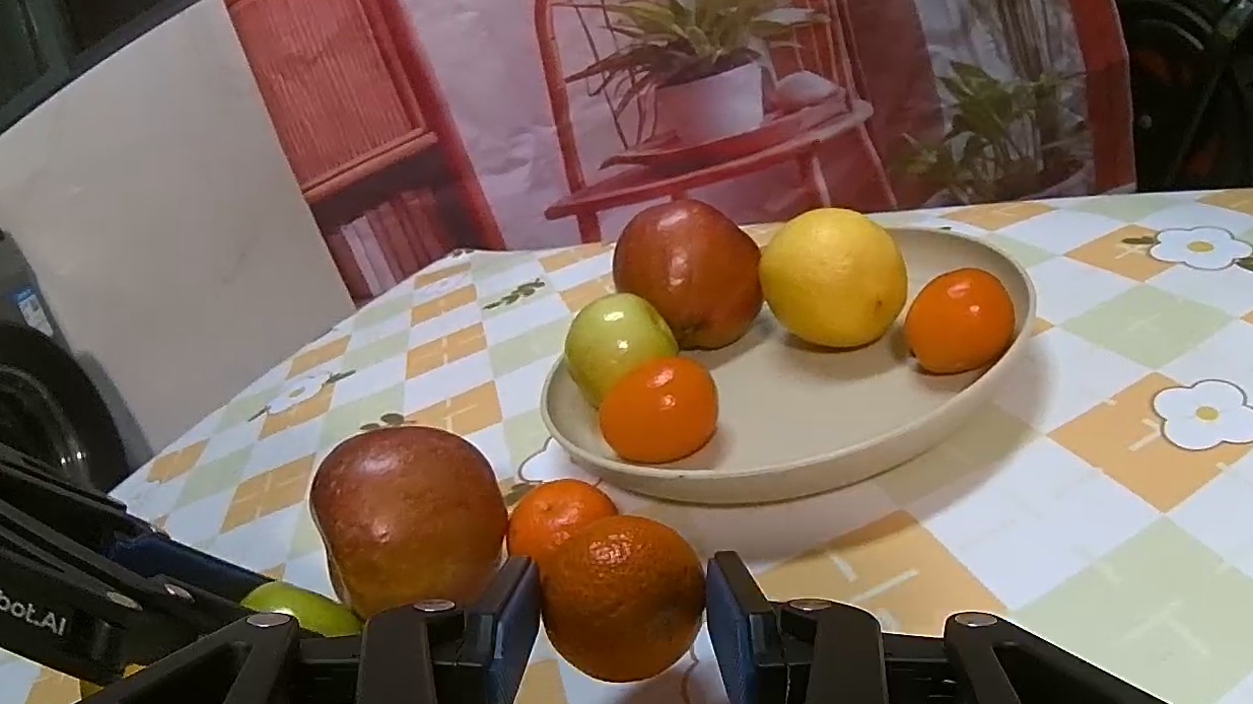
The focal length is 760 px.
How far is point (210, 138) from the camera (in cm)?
109.5
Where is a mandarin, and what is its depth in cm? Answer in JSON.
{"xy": [623, 593], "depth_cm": 13.8}
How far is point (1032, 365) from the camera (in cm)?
25.4
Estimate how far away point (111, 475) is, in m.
1.114
